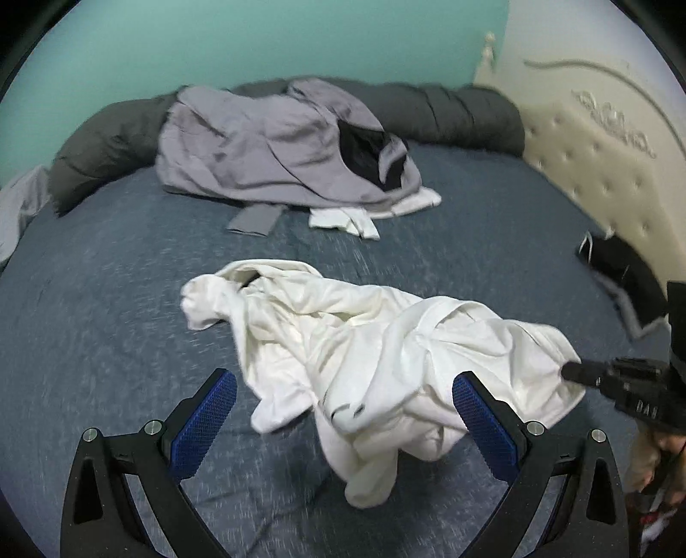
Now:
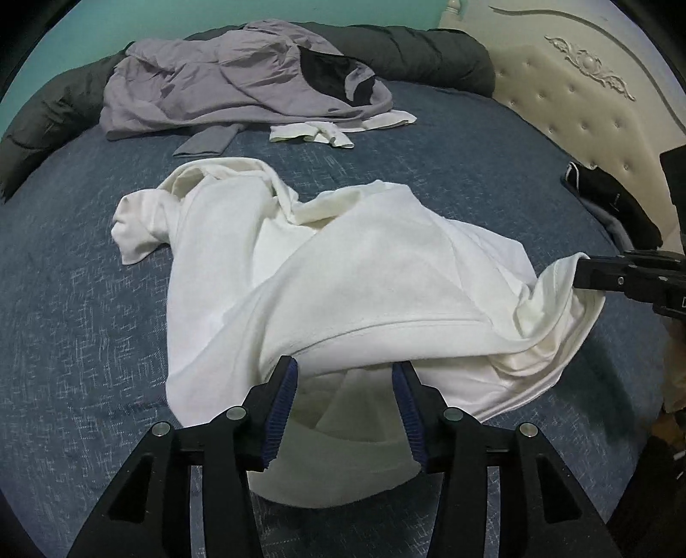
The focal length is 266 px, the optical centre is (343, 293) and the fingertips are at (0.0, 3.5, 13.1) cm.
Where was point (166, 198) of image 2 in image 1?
[228, 289]
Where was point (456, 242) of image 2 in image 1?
[433, 350]
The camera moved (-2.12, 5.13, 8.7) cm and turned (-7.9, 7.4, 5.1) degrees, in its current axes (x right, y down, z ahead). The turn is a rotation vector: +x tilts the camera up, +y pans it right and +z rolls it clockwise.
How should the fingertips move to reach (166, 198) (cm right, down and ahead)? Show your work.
In image 1: (228, 289)
Lens distortion: too large to triangulate
Depth by eye ≈ 17.7 cm
Right of the camera ≈ -15.0 cm
Down from the camera ≈ -8.0 cm
Offset = (right, down, depth) − fingertips = (-15.0, -8.0, 17.7) − (0.0, 3.5, 13.1) = (-15.0, -11.5, 4.6) cm
Would the fingertips close on that exact spot? no
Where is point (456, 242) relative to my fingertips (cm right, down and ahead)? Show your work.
In image 1: (433, 350)
Lens distortion: too large to triangulate
Depth by eye ≈ 14.7 cm
Right of the camera ≈ 6.8 cm
Down from the camera ≈ -3.0 cm
Offset = (right, down, depth) − fingertips = (6.8, -3.0, 14.7) − (0.0, 3.5, 13.1) = (6.8, -6.5, 1.6) cm
Would the fingertips close on that exact spot? no
